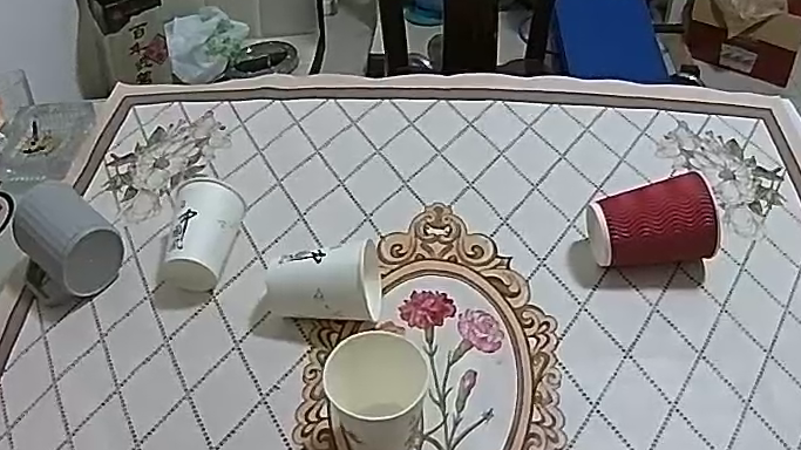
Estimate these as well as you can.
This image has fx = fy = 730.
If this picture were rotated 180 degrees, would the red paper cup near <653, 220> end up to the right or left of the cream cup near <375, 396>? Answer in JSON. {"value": "left"}
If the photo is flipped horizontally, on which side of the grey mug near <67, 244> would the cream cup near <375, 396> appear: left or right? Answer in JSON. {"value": "left"}
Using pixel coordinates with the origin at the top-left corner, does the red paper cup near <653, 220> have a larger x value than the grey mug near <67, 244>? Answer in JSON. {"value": "yes"}
